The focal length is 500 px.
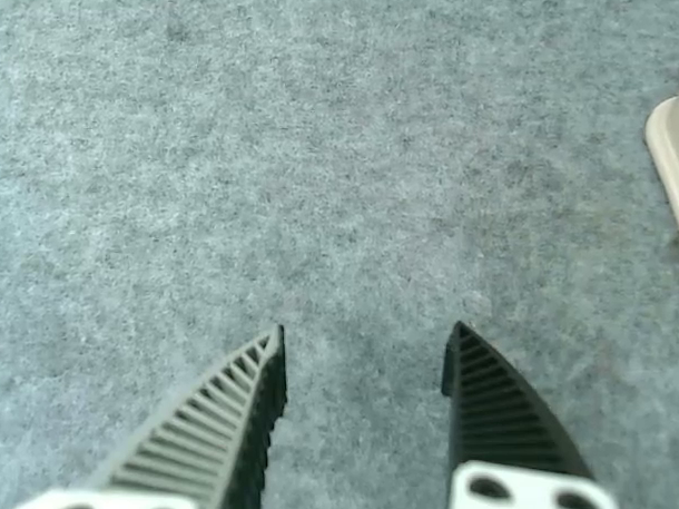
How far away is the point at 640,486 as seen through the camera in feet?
0.502

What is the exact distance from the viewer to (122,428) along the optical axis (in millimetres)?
168

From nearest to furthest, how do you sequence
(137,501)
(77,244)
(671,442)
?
1. (137,501)
2. (671,442)
3. (77,244)

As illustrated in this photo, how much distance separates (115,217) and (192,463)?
134 millimetres

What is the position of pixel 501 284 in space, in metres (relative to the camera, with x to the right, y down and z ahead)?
(0.056, 0.010, 0.175)

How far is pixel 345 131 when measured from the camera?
0.199 m

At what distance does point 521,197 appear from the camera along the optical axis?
184mm

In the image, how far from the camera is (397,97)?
0.202 m

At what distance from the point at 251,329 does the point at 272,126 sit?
0.082 meters

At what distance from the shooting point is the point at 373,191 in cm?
19.0

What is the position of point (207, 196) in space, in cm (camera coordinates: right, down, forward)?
(-5.1, -2.2, 19.4)

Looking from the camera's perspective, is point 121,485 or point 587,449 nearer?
point 121,485

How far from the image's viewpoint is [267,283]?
18.1 cm

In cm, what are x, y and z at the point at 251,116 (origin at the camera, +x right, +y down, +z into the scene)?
(-3.6, -5.6, 20.5)

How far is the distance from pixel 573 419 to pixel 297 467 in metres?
0.089

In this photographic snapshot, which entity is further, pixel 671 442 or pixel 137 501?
pixel 671 442

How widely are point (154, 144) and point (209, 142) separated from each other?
0.90 inches

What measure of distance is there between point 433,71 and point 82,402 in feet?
0.591

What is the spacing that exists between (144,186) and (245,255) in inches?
2.03

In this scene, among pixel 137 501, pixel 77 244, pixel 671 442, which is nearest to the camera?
pixel 137 501

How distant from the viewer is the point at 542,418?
8.7 cm

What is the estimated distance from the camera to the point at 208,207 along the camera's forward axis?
192 mm

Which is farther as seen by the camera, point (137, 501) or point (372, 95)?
point (372, 95)
